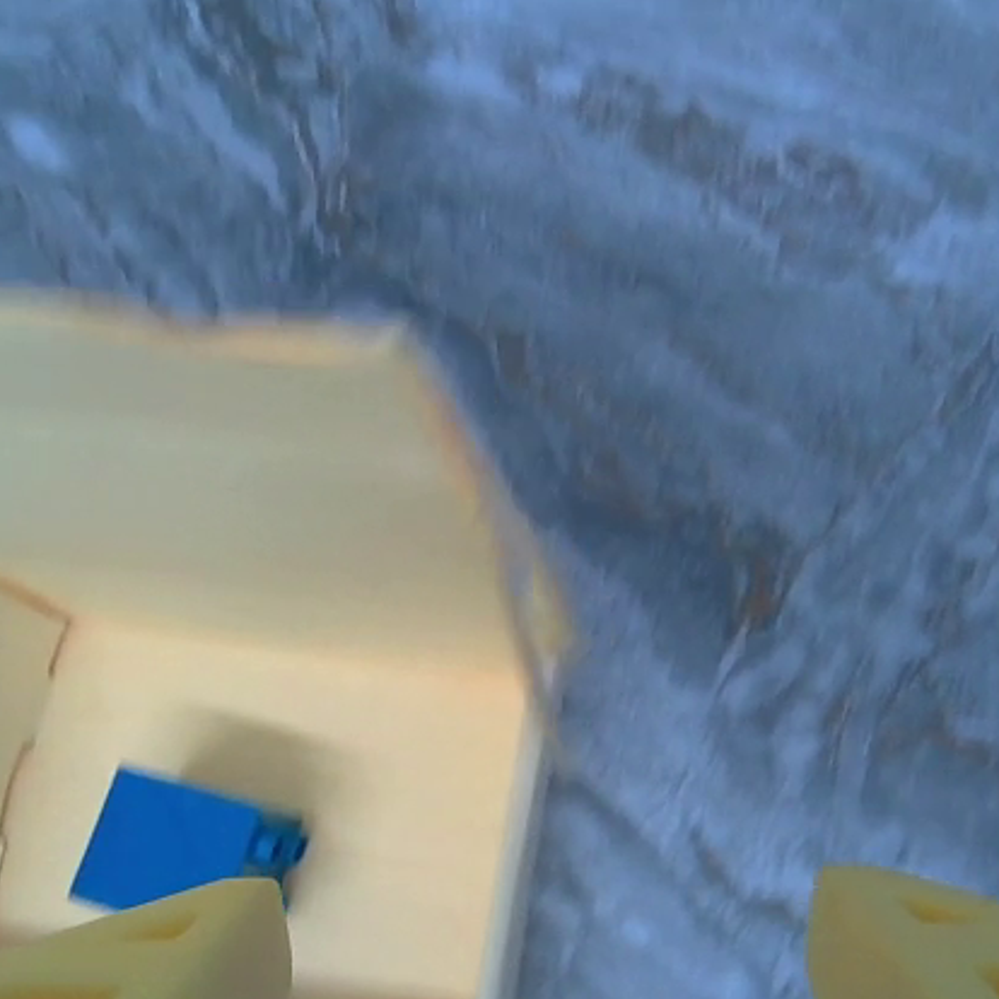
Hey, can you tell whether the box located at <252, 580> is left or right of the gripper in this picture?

Left.

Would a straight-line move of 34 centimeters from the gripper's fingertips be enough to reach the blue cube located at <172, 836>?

Yes.

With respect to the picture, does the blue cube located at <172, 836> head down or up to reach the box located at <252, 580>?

Up.

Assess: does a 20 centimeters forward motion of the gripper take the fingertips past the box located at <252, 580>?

Yes.

